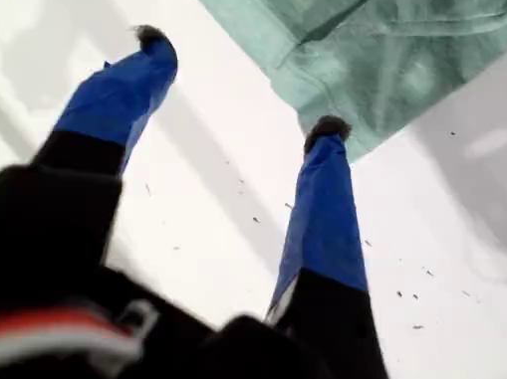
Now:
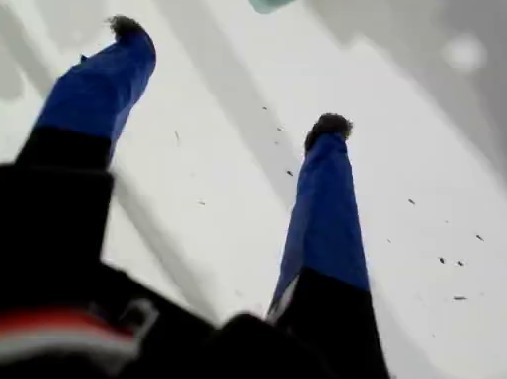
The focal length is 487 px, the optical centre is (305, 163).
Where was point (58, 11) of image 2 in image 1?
[25, 78]
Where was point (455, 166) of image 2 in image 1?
[400, 212]
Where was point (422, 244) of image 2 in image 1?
[380, 279]
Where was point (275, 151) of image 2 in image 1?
[239, 200]
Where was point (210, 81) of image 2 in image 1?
[173, 139]
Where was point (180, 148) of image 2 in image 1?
[151, 199]
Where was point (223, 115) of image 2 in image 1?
[188, 169]
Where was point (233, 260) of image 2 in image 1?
[210, 298]
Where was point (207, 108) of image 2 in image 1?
[173, 163]
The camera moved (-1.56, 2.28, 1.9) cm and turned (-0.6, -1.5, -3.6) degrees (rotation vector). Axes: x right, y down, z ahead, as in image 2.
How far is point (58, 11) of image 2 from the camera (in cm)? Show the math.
In image 1: (25, 78)
Lens distortion: small
With the camera's turn undone = (25, 78) rotated by (0.6, 1.5, 3.6) degrees = (47, 57)
Disparity in y = 57 - 11 = 46 px
Pixels from centre = 57 - 163 = -106 px
Depth = (focal length × move down - pixels from centre × move ahead) / disparity = (487 × 2.28 - (-106) × 1.9) / 46 = (1110.36 - (-201.4)) / 46 = 1311.76 / 46 = 28.5 cm
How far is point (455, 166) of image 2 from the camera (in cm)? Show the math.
In image 1: (400, 212)
Lens distortion: small
With the camera's turn undone = (400, 212) rotated by (0.6, 1.5, 3.6) degrees = (410, 213)
Disparity in y = 213 - 166 = 47 px
Pixels from centre = 213 - 163 = 50 px
Depth = (focal length × move down - pixels from centre × move ahead) / disparity = (487 × 2.28 - 50 × 1.9) / 47 = (1110.36 - 95) / 47 = 1015.36 / 47 = 21.6 cm
